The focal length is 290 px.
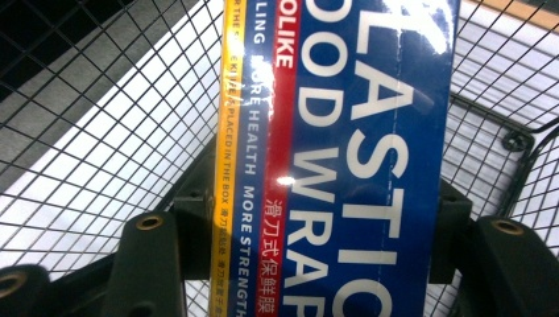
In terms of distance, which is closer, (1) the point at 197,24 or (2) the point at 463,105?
(2) the point at 463,105

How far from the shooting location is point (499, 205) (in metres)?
0.197

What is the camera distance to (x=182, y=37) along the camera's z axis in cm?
27.6

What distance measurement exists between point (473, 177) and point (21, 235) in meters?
0.341

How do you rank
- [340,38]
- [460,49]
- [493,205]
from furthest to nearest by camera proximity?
[460,49]
[493,205]
[340,38]

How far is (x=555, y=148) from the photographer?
20.8cm

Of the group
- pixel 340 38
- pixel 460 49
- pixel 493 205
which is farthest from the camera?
pixel 460 49

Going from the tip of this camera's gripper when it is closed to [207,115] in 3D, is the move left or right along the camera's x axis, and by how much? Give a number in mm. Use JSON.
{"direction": "left", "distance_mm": 69}

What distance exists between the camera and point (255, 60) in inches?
2.18

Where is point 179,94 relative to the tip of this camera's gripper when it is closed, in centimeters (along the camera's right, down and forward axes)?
(-9.7, -6.3, 14.2)

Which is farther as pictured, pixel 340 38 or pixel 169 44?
pixel 169 44

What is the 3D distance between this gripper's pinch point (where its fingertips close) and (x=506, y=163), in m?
0.182

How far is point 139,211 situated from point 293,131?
0.655ft

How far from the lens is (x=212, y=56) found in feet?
0.860

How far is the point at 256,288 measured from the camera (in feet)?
0.197

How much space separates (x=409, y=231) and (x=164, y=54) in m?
0.276

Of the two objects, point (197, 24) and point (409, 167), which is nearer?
point (409, 167)

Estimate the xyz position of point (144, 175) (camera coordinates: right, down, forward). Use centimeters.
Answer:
(-10.8, 1.3, 22.9)

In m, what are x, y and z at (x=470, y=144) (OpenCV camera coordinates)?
(0.143, -0.010, 0.213)

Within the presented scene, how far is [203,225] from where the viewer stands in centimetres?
6.0

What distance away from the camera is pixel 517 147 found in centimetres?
20.7

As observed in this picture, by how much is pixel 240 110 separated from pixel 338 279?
0.040 m

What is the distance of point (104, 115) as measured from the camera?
251 millimetres

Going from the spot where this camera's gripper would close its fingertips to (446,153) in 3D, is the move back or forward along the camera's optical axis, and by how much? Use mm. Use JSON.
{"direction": "forward", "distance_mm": 100}

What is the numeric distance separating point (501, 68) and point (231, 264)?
27.3 cm

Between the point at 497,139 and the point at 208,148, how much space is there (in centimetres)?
21.9

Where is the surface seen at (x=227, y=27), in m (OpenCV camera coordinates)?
(-0.010, -0.025, 0.055)
